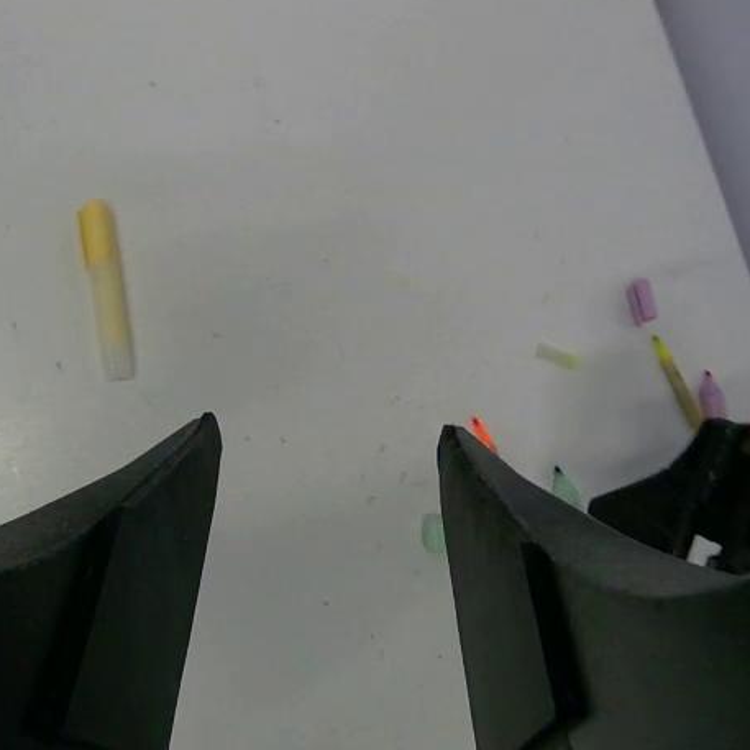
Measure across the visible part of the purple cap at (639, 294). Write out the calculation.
Physical span ≈ 4.1 cm
Edge pixels: (636, 280), (646, 321)
Apparent span = √((646 - 636)² + (321 - 280)²) = 42 px
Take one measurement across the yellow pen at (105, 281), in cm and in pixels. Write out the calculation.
Physical span ≈ 11.9 cm
Edge pixels: (93, 200), (120, 380)
Apparent span = √((120 - 93)² + (380 - 200)²) = 182 px
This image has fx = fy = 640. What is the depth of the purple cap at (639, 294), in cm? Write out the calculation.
Depth = focal length × physical span / apparent span = 640 × 4.1 / 42 = 62.5 cm
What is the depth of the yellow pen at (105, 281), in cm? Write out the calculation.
Depth = focal length × physical span / apparent span = 640 × 11.9 / 182 = 41.8 cm
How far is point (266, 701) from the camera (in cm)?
41.5
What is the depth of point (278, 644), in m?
0.426
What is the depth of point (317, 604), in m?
0.442
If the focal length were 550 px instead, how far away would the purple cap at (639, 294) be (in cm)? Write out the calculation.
Depth = focal length × physical span / apparent span = 550 × 4.1 / 42 = 53.7 cm
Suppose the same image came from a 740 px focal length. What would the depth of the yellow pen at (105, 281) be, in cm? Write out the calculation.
Depth = focal length × physical span / apparent span = 740 × 11.9 / 182 = 48.4 cm
